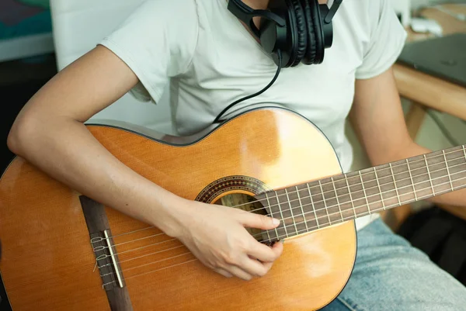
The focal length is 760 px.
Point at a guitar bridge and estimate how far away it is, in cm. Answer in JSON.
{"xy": [107, 260], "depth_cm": 116.0}
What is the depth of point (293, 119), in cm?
119.5
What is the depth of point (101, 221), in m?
1.16
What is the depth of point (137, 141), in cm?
117.1
